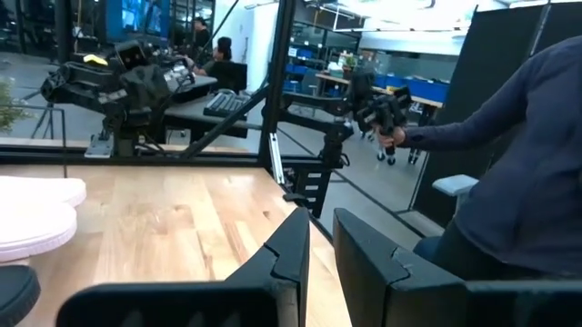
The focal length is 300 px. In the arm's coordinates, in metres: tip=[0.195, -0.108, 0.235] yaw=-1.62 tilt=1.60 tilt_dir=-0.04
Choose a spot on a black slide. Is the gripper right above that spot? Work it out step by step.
Black slide: pixel (19, 281)
Where the gripper would land: below the image
Offset right in the image ≈ -0.225 m
Offset up in the image ≈ 0.116 m
Image right, in the arm's axes = (cos(yaw), sin(yaw)) = (cos(-1.62), sin(-1.62)) = (-0.049, -0.999)
Image up, in the arm's axes = (-sin(yaw), cos(yaw)) = (0.999, -0.049)
Move = offset right · image right + offset up · image up = -0.225 · (-0.049, -0.999) + 0.116 · (0.999, -0.049) = (0.127, 0.219) m
Goal = tip + move = (0.195, -0.108) + (0.127, 0.219) = (0.322, 0.111) m
Distance to move = √(0.127² + 0.219²) = 0.253 m
Lined up (within 0.02 m)? 0.253 ≥ 0.02, so no
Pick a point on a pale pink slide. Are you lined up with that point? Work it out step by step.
Pale pink slide: pixel (37, 223)
Where the gripper would land: below the image
Offset right in the image ≈ -0.282 m
Offset up in the image ≈ 0.206 m
Image right, in the arm's axes = (cos(yaw), sin(yaw)) = (cos(-1.62), sin(-1.62)) = (-0.049, -0.999)
Image up, in the arm's axes = (-sin(yaw), cos(yaw)) = (0.999, -0.049)
Move = offset right · image right + offset up · image up = -0.282 · (-0.049, -0.999) + 0.206 · (0.999, -0.049) = (0.220, 0.272) m
Goal = tip + move = (0.195, -0.108) + (0.220, 0.272) = (0.415, 0.164) m
Distance to move = √(0.220² + 0.272²) = 0.350 m
Lined up (within 0.02 m)? 0.350 ≥ 0.02, so no
